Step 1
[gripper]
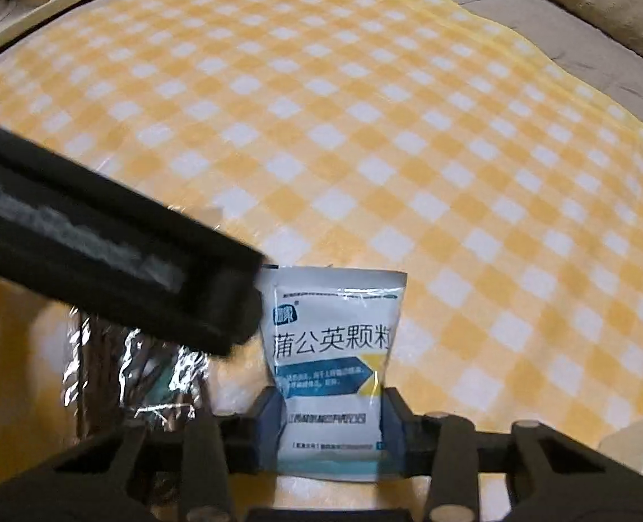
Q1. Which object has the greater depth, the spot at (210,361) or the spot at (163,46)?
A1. The spot at (163,46).

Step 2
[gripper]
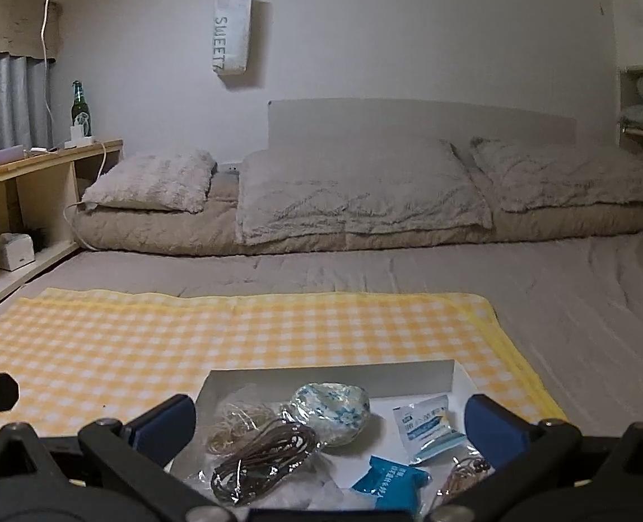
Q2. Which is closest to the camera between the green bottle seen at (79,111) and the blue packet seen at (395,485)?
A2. The blue packet.

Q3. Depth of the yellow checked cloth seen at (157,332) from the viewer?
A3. Roughly 72.2 cm.

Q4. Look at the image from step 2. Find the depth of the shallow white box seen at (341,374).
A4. Roughly 51.2 cm.

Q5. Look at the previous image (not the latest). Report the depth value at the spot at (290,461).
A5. Roughly 12.9 cm.

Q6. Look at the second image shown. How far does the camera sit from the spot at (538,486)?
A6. Roughly 6.1 cm.

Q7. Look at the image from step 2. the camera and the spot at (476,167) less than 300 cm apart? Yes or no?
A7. Yes.

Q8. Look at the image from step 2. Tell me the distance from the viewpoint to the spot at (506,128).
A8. Roughly 140.5 cm.

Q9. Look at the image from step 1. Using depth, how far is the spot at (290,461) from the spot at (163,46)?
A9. Roughly 33.7 cm.

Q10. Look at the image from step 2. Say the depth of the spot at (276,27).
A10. Roughly 130.4 cm.

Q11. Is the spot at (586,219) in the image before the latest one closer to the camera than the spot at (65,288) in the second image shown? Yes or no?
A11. Yes.

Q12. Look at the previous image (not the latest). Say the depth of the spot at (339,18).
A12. Roughly 36.0 cm.

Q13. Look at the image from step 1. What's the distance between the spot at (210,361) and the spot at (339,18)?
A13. Roughly 34.3 cm.

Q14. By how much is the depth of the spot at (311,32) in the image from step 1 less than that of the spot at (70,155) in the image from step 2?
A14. 74.6 cm.

